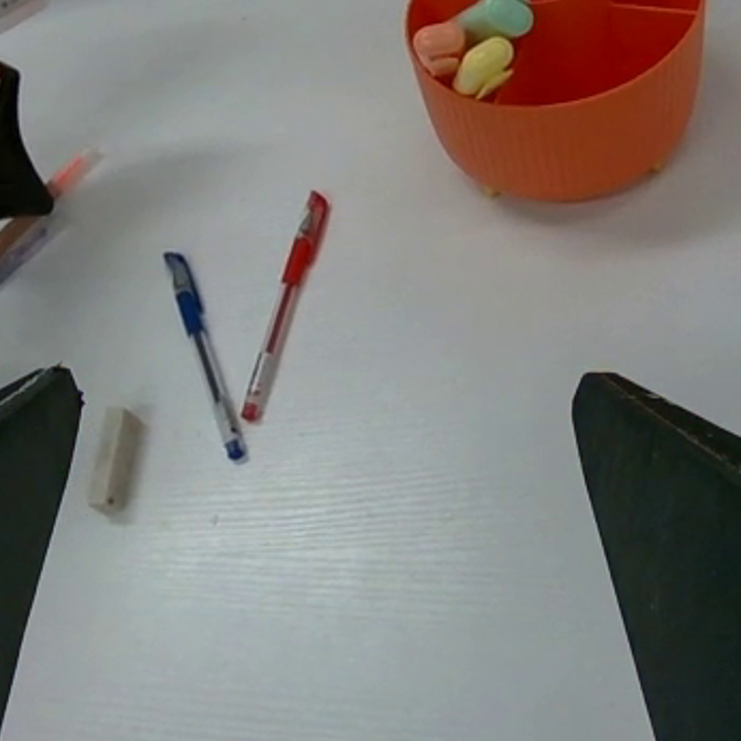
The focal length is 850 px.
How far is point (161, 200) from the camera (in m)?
0.563
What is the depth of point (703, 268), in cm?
42.1
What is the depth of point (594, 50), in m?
0.408
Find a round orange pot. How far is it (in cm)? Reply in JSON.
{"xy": [562, 114], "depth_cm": 38.8}
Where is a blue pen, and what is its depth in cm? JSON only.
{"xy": [206, 354], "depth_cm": 48.0}
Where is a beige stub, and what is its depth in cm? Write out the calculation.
Position in the image: (114, 459)
Opposite edges: (104, 513), (126, 409)
Size in pixels = sqrt((126 - 104)^2 + (513 - 409)^2) = 106 px
Real size ≈ 5.6 cm
Distance from the camera = focal length * real size / size in pixels = 850 * 5.6 / 106 = 44.9 cm
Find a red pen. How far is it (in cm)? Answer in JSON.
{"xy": [285, 303], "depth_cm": 48.2}
